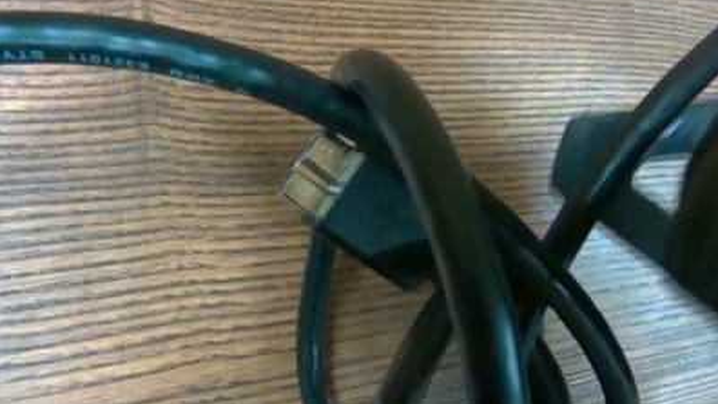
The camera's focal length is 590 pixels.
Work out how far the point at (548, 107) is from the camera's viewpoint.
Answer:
About 16 cm.
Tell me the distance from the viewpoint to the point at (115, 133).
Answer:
About 12 cm.
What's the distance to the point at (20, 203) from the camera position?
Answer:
About 11 cm.
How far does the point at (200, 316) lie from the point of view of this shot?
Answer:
About 12 cm.
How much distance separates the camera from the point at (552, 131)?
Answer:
About 16 cm.
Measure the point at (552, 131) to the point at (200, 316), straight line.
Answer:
About 10 cm.
